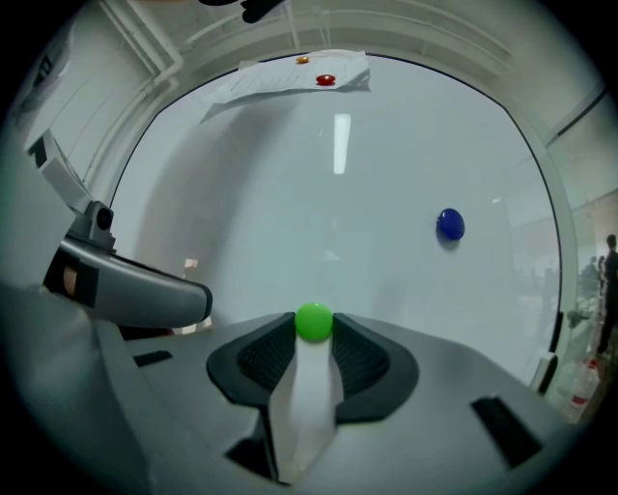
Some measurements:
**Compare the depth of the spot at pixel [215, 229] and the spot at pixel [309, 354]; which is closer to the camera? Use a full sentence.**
Of the spot at pixel [215, 229] and the spot at pixel [309, 354], the one in front from the camera's view is the spot at pixel [309, 354].

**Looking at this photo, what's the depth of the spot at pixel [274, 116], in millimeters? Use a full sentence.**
The distance from the camera to the spot at pixel [274, 116] comes out to 151 millimetres.

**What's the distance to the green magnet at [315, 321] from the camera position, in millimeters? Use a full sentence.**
Relative to the camera, the green magnet at [315, 321] sits at a depth of 108 millimetres.

